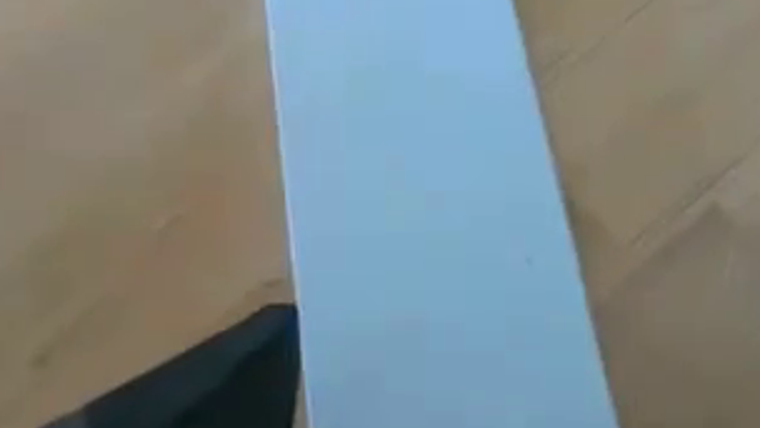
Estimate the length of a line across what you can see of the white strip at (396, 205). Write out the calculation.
True span ≈ 5.3 cm
Endpoints: (291, 217), (559, 188)
Span in the image = √((559 - 291)² + (217 - 188)²) = 270 px
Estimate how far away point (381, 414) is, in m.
0.143
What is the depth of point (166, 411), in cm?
7.4
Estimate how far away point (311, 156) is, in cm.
16.4
